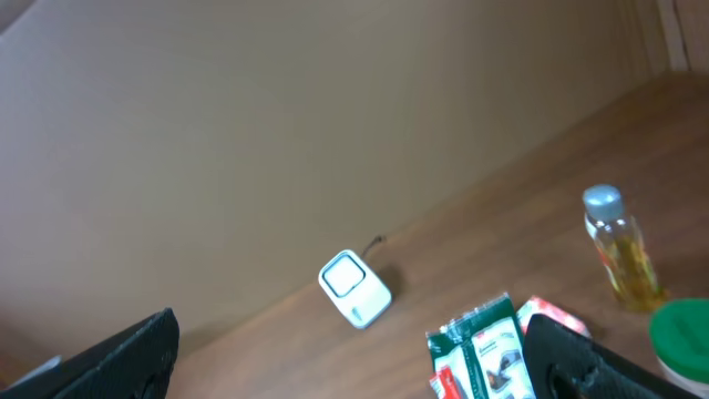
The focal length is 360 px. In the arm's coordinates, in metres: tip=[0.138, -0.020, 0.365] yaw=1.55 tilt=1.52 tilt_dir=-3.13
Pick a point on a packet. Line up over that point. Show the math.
Packet: at (476, 344)
Where the gripper would land: below the image
Error right in the image ≈ -0.044 m
Error up in the image ≈ 0.261 m
Image right, in the arm's axes = (cos(yaw), sin(yaw)) = (cos(1.55), sin(1.55)) = (0.021, 1.000)
Image up, in the arm's axes = (-sin(yaw), cos(yaw)) = (-1.000, 0.021)
Move = error right × image right + error up × image up = -0.044 × (0.021, 1.000) + 0.261 × (-1.000, 0.021) = (-0.262, -0.039) m
New position = tip + move = (0.138, -0.020) + (-0.262, -0.039) = (-0.124, -0.059) m
Length of the move = √((-0.262)² + (-0.039)²) = 0.265 m
Already lined up (within 0.02 m)? 0.265 ≥ 0.02, so no
